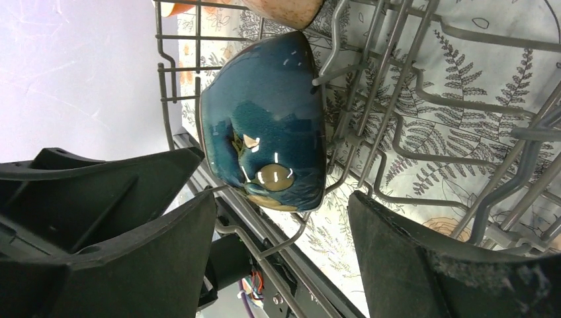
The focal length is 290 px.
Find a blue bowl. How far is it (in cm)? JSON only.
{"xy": [260, 109], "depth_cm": 14.9}
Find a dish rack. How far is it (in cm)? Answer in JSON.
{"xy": [522, 245], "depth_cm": 14.6}
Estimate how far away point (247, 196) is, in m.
0.181
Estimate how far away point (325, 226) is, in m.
0.271
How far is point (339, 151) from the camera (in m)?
0.234
